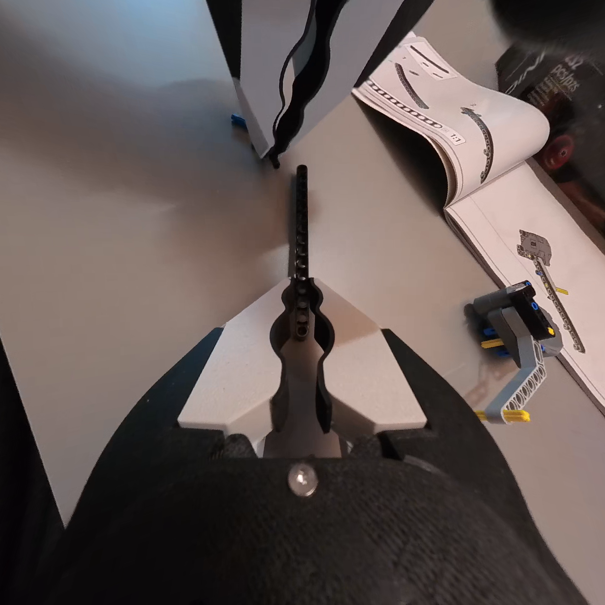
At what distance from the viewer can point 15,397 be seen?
11.5 centimetres

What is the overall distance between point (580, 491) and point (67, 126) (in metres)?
0.390

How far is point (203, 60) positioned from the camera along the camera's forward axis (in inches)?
7.35

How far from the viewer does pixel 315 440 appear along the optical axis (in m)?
0.135

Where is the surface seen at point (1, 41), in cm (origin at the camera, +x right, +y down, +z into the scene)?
(-18.1, -15.7, 15.2)

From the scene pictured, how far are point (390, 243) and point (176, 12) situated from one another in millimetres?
239

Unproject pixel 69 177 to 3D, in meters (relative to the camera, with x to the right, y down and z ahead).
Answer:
(-0.129, -0.070, 0.141)

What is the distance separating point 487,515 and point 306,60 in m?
0.185

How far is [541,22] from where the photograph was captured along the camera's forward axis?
33mm

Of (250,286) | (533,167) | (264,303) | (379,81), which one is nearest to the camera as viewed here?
(264,303)

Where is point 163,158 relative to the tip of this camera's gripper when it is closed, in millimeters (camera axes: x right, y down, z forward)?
(-87, -75, 5)

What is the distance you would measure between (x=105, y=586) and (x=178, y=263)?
13.0 cm

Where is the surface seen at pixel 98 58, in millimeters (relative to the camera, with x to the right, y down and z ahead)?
(-133, -159, 166)

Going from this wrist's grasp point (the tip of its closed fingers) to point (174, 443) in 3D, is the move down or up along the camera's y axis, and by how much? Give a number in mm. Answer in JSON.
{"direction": "down", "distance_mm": 47}

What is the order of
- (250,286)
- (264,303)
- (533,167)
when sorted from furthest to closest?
(533,167) > (250,286) > (264,303)

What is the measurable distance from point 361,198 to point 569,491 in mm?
237

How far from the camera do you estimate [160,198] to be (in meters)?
0.151

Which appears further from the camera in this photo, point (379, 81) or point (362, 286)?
point (379, 81)

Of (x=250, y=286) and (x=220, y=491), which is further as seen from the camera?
(x=250, y=286)

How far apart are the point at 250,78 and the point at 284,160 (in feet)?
0.233

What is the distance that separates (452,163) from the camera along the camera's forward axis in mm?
180

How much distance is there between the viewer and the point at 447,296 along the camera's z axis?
7.19 inches

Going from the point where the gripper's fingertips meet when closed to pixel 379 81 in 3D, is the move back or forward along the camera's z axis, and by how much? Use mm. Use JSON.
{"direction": "forward", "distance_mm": 74}

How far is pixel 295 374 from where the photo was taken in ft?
0.467

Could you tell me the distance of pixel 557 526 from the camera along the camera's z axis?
0.155 metres

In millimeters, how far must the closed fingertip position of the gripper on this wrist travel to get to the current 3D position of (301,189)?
61

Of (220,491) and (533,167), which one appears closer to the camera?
(220,491)
